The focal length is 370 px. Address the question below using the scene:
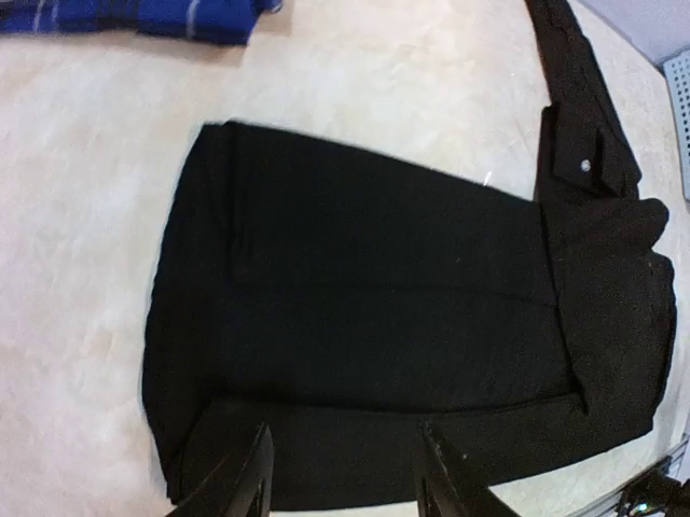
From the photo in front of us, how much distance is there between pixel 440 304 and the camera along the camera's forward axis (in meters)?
0.265

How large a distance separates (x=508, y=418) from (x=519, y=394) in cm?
2.4

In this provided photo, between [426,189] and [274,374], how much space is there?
169 millimetres

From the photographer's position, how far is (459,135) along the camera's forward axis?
0.279m

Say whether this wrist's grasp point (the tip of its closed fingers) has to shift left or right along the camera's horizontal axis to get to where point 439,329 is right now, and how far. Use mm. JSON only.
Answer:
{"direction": "right", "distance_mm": 72}

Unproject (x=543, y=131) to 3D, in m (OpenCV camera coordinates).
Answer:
(0.198, -0.119, 0.311)

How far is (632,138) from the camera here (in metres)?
0.375

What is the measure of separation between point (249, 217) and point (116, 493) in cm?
22.6

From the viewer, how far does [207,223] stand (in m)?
0.216

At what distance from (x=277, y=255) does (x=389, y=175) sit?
0.097 meters

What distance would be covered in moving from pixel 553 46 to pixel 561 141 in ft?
0.416

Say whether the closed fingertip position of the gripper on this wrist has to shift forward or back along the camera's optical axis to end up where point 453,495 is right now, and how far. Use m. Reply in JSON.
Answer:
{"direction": "back", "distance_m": 0.033}

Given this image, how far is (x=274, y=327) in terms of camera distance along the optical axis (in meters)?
0.228

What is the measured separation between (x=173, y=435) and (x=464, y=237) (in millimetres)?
255

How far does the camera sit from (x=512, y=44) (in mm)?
306

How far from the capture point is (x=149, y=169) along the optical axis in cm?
20.9

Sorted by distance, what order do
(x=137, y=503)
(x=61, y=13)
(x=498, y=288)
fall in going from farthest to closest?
1. (x=498, y=288)
2. (x=137, y=503)
3. (x=61, y=13)

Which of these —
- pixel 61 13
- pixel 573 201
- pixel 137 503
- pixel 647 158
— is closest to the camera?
pixel 61 13

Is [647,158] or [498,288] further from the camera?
[647,158]

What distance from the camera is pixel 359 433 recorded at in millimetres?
245

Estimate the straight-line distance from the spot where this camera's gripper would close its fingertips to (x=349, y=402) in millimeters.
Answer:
160

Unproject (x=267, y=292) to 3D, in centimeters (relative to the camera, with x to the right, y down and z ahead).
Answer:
(-4.7, 2.5, 22.7)

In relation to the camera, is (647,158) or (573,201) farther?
(647,158)

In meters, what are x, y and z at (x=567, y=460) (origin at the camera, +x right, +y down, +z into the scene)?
(0.255, 0.235, 0.316)

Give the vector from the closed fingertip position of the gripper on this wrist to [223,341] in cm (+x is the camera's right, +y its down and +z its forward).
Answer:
(-7.5, 0.3, 12.6)

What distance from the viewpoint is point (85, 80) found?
193 mm
